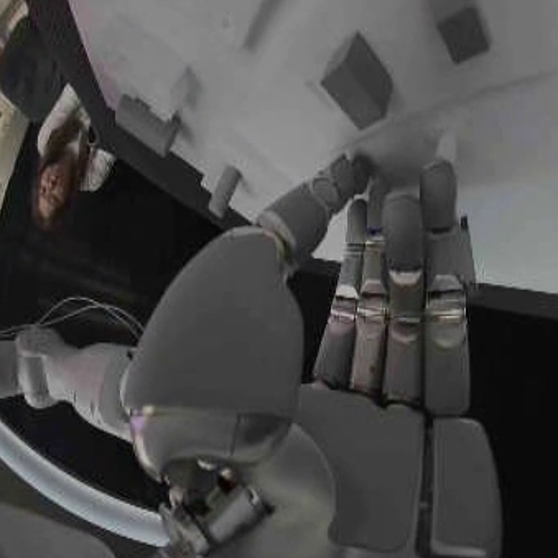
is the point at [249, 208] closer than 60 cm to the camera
Yes

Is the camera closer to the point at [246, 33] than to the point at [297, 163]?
Yes

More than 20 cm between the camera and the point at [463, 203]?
No

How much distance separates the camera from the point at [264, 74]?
9.4 cm

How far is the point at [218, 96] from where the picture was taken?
12.8 cm

